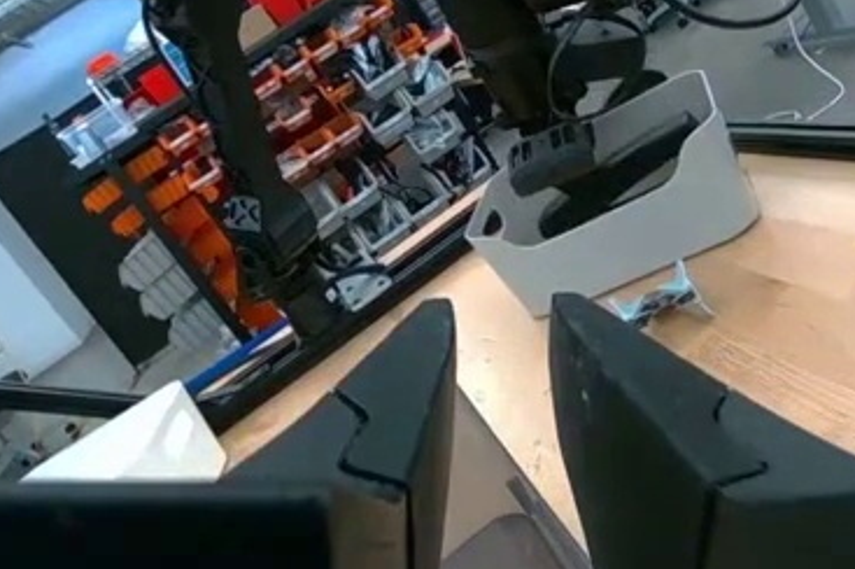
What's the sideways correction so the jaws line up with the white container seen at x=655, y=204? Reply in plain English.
For the white container seen at x=655, y=204: 13.8 cm to the right.
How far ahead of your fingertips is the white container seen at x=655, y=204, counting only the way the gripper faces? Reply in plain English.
I'd say 36.1 cm.
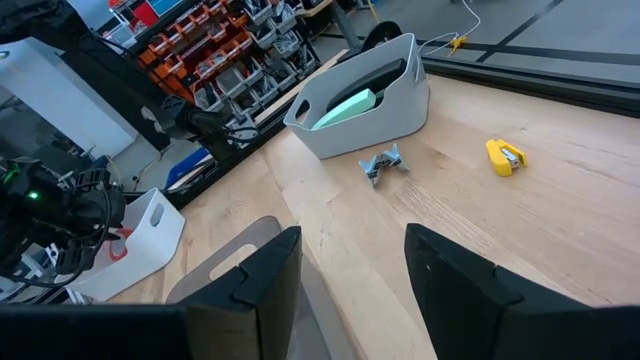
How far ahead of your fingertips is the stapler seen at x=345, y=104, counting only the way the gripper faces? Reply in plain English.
I'd say 38.7 cm.
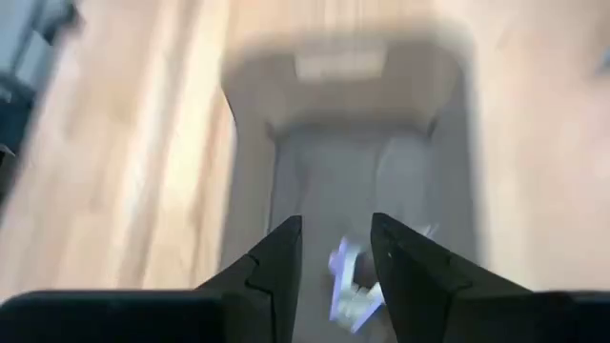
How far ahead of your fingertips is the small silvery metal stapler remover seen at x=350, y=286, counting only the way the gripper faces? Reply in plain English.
I'd say 6.8 cm.
